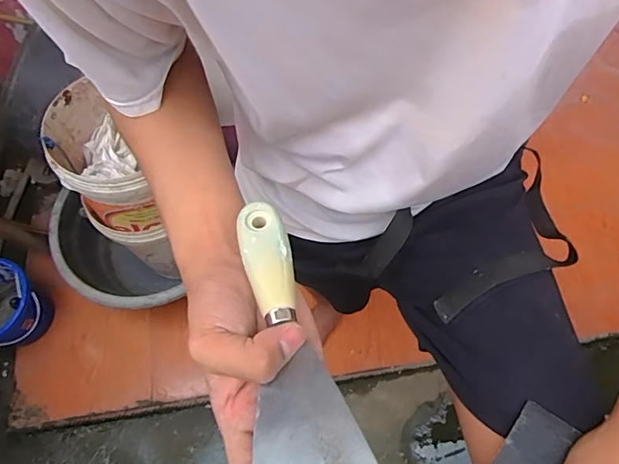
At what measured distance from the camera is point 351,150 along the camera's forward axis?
401mm

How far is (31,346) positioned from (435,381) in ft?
3.936

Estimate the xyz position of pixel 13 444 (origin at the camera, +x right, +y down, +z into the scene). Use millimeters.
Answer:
(-866, 621, 1384)

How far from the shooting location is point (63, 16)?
27.7 cm

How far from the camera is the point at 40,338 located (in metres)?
1.447

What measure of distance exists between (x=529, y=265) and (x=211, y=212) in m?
0.303

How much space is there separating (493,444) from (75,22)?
1.376 ft

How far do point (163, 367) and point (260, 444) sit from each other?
1.276 metres

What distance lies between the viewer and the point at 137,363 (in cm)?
144.5

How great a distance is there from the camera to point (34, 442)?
4.489ft

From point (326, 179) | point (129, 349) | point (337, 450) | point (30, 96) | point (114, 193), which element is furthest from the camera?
point (129, 349)

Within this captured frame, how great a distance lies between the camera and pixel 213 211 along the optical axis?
1.065 ft

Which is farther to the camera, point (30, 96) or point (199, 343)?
point (30, 96)

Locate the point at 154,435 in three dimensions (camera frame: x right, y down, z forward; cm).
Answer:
(-43.9, 57.7, 134.3)

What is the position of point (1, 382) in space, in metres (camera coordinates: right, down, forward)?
(-0.934, 0.459, 1.435)

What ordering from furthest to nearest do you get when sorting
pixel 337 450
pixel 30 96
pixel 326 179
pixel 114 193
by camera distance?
pixel 30 96, pixel 114 193, pixel 326 179, pixel 337 450

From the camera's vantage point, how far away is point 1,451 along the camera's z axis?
1367 millimetres

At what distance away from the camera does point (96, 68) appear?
310 mm

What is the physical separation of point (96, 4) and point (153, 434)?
1326 mm

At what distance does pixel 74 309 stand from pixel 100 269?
23.7cm

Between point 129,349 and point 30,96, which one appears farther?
point 129,349

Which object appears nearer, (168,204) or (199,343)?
(199,343)

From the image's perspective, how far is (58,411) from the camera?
1.366 m
